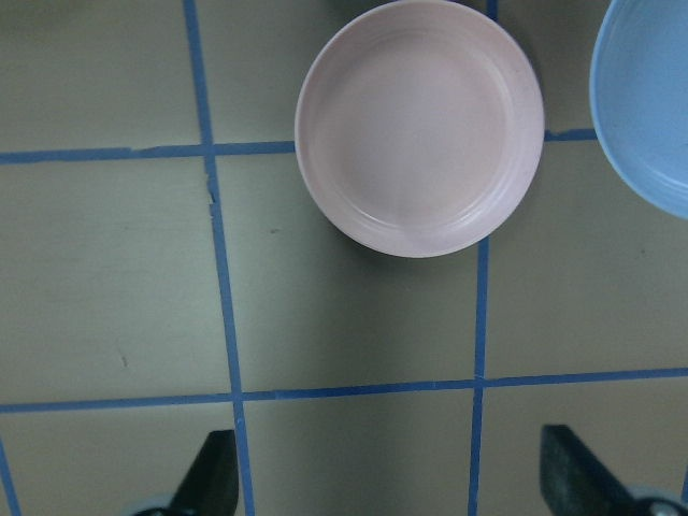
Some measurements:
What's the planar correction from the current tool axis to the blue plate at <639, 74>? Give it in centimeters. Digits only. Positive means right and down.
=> 22.7, -18.1
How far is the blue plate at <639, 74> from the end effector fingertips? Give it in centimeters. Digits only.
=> 40.0
